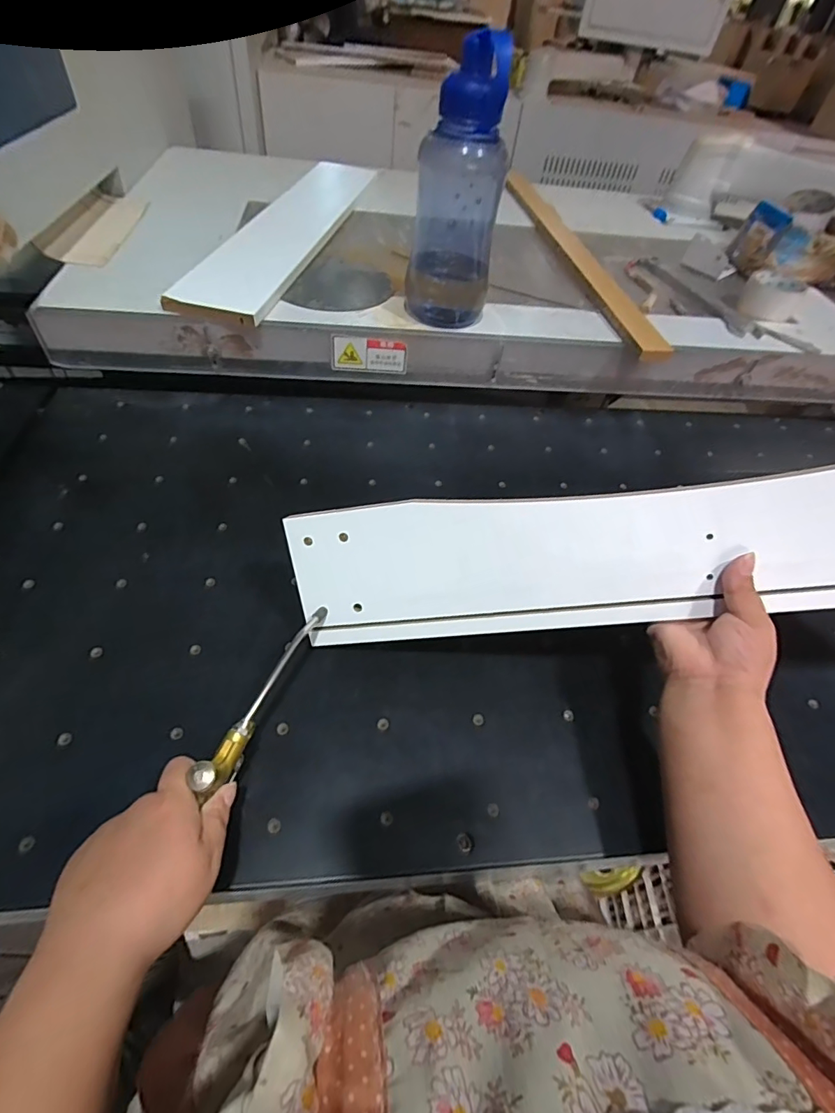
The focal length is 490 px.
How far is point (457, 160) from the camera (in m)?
0.55
